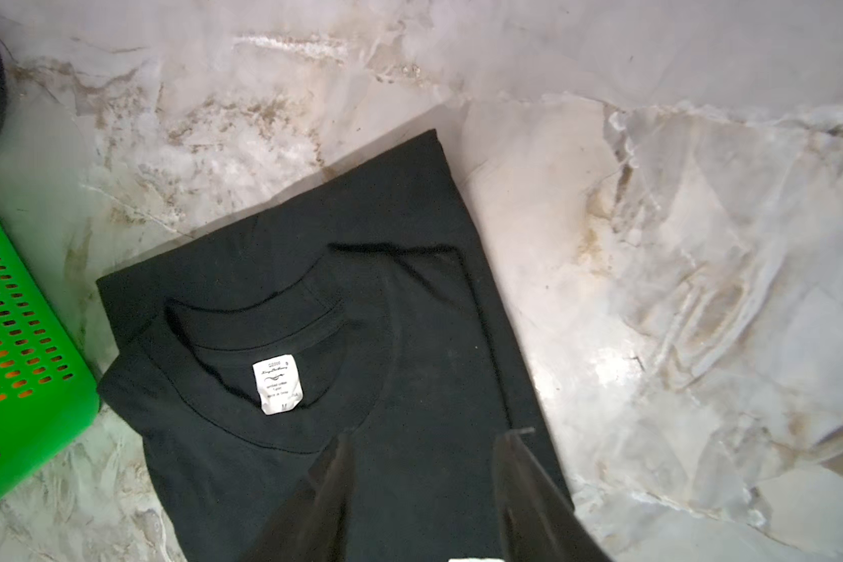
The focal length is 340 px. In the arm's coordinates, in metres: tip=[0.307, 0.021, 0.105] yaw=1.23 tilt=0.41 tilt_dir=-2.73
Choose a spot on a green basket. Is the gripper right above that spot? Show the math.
Green basket: at (24, 402)
Where the gripper would land: (473, 337)
Gap right in the image ≈ -0.295 m
Gap up in the image ≈ -0.064 m
Image right, in the arm's axes = (cos(yaw), sin(yaw)) = (cos(1.23), sin(1.23)) = (0.334, 0.942)
Image up, in the arm's axes = (-sin(yaw), cos(yaw)) = (-0.942, 0.334)
Move = gap right * image right + gap up * image up = -0.295 * (0.334, 0.942) + (-0.064) * (-0.942, 0.334) = (-0.038, -0.299) m
Target = tip + move = (0.307, 0.021) + (-0.038, -0.299) = (0.269, -0.278) m
Length of the move = sqrt((-0.038)^2 + (-0.299)^2) = 0.301 m
Lined up (within 0.02 m)? 0.301 >= 0.02, so no
